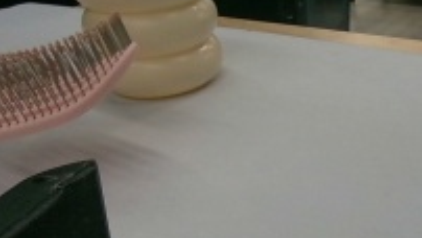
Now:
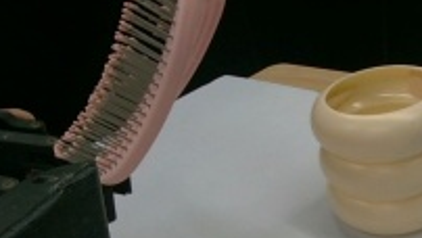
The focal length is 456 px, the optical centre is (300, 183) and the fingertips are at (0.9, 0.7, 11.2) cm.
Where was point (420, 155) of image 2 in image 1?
[175, 8]
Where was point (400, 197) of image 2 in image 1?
[162, 53]
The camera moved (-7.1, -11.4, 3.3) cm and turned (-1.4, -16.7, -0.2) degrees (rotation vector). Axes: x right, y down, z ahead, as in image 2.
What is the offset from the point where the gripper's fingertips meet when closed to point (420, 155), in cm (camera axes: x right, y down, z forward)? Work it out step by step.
Match in image 1: (175, 8)
Lens distortion: small
Without the rotation = (175, 8) rotated by (1.4, 16.7, 0.2) degrees = (311, 1)
Parallax in y = 1 - 155 = -154 px
Pixels from centre = 1 - 183 = -182 px
Depth = (focal length × move down - pixels from centre × move ahead) / parallax = (456 × (-11.4) - (-182) × 3.3) / (-154) = (-5198.4 - (-600.6)) / (-154) = -4597.8 / (-154) = 29.9 cm
Right of the camera = (x - centre x) × depth / focal length = (420 - 300) × 29.9 / 456 = 7.9 cm
Down from the camera = (y - centre y) × depth / focal length = (155 - 183) × 29.9 / 456 = -1.8 cm
Offset = (right, down, depth) - fingertips = (7.9, -1.8, 29.9) - (0.9, 0.7, 11.2) = (7.0, -2.5, 18.7) cm
Would the fingertips close on that exact spot? no
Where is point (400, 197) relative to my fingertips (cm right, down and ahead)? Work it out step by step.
Match in image 1: (162, 53)
Lens distortion: small
Without the rotation = (162, 53) rotated by (1.4, 16.7, 0.2) degrees = (299, 46)
Parallax in y = 46 - 197 = -151 px
Pixels from centre = 46 - 183 = -137 px
Depth = (focal length × move down - pixels from centre × move ahead) / parallax = (456 × (-11.4) - (-137) × 3.3) / (-151) = (-5198.4 - (-452.1)) / (-151) = -4746.3 / (-151) = 31.4 cm
Right of the camera = (x - centre x) × depth / focal length = (400 - 300) × 31.4 / 456 = 6.9 cm
Down from the camera = (y - centre y) × depth / focal length = (197 - 183) × 31.4 / 456 = 1.0 cm
Offset = (right, down, depth) - fingertips = (6.9, 1.0, 31.4) - (0.9, 0.7, 11.2) = (6.0, 0.3, 20.2) cm
Would the fingertips close on that exact spot? no
